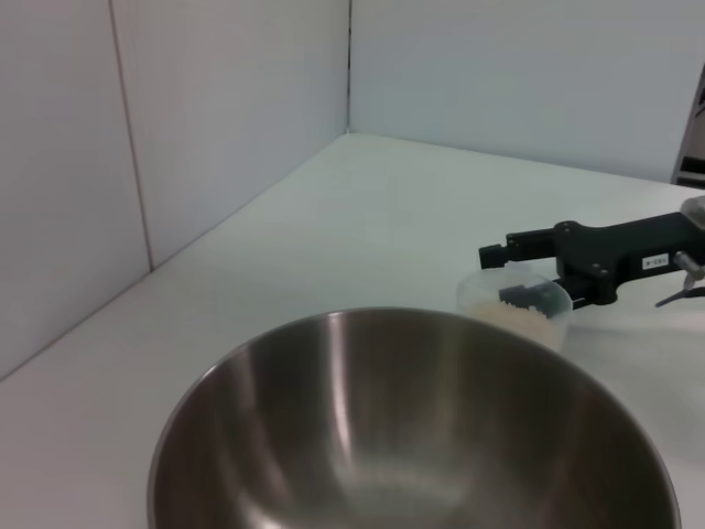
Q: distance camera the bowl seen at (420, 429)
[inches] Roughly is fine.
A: It's roughly 16 inches from the lens.
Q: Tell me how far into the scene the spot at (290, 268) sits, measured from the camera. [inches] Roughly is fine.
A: Estimated at 23 inches.
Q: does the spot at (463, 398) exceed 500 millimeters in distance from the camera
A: no
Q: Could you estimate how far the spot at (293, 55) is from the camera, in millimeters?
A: Around 707 millimeters.
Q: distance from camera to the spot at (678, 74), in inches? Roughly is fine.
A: Approximately 28 inches.
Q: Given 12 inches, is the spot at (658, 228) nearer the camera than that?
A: no
